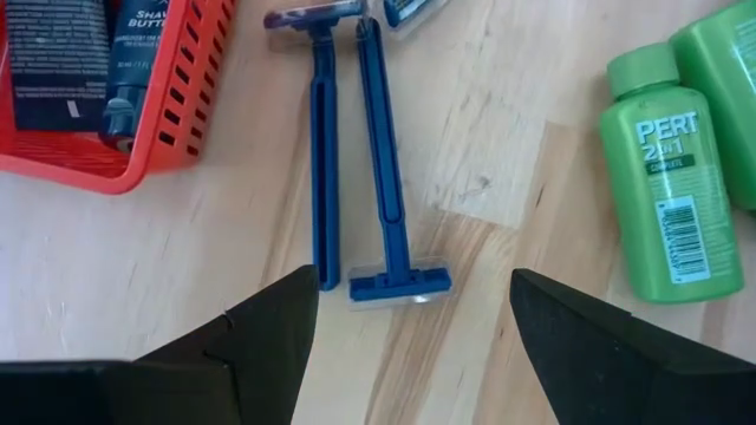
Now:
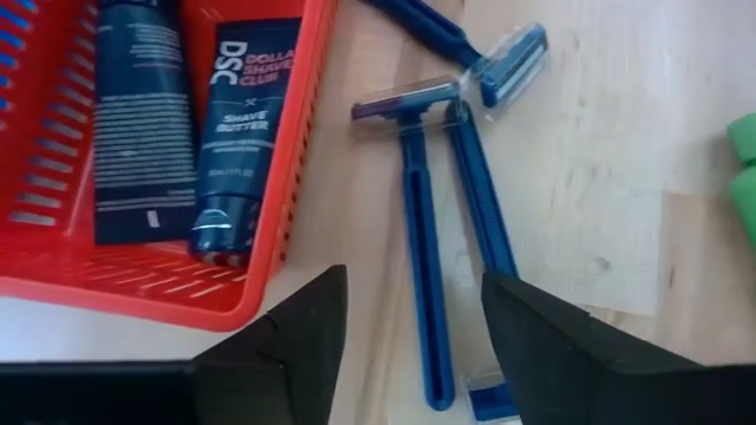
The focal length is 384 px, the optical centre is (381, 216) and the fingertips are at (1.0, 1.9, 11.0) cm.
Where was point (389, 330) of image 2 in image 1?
[291, 220]
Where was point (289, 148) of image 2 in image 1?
[173, 41]
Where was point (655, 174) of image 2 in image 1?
[541, 104]
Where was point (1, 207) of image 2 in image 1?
out of view
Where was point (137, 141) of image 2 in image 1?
[51, 28]
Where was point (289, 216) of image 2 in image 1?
[199, 114]
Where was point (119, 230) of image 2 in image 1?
[40, 117]
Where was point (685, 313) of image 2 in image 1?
[545, 228]
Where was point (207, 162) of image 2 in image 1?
[117, 54]
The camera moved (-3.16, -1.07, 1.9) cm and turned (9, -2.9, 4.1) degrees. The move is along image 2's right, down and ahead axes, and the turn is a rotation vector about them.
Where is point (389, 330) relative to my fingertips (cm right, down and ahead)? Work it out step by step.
Same point in image 1: (291, 220)
Lens distortion: small
With the camera's turn undone = (291, 220) rotated by (-9, 2.9, -4.1) degrees = (313, 286)
Disparity in x = 313 − 389 = -76 px
Pixels from centre = 313 − 381 = -68 px
Depth = (focal length × move right − pixels from centre × move ahead) / disparity = (384 × (-3.16) − (-68) × 1.9) / (-76) = (-1213.44 − (-129.2)) / (-76) = -1084.24 / (-76) = 14.3 cm
Right of the camera = (x − centre x) × depth / focal length = (389 − 381) × 14.3 / 384 = 0.3 cm
Down from the camera = (y − centre y) × depth / focal length = (330 − 216) × 14.3 / 384 = 4.2 cm
From the fingertips = (right, down, depth) − fingertips = (0.3, 4.2, 14.3) − (1.0, 1.9, 11.0) = (-0.7, 2.3, 3.3) cm
Between the fingers? no
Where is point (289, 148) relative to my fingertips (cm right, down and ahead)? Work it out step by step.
Same point in image 1: (173, 41)
Lens distortion: small
With the camera's turn undone = (173, 41) rotated by (-9, 2.9, -4.1) degrees = (199, 126)
Disparity in x = 199 − 289 = -90 px
Pixels from centre = 199 − 381 = -182 px
Depth = (focal length × move right − pixels from centre × move ahead) / disparity = (384 × (-3.16) − (-182) × 1.9) / (-90) = (-1213.44 − (-345.8)) / (-90) = -867.64 / (-90) = 9.6 cm
Right of the camera = (x − centre x) × depth / focal length = (289 − 381) × 9.6 / 384 = -2.3 cm
Down from the camera = (y − centre y) × depth / focal length = (148 − 216) × 9.6 / 384 = -1.7 cm
From the fingertips = (right, down, depth) − fingertips = (-2.3, -1.7, 9.6) − (1.0, 1.9, 11.0) = (-3.3, -3.6, -1.4) cm
Between the fingers? no
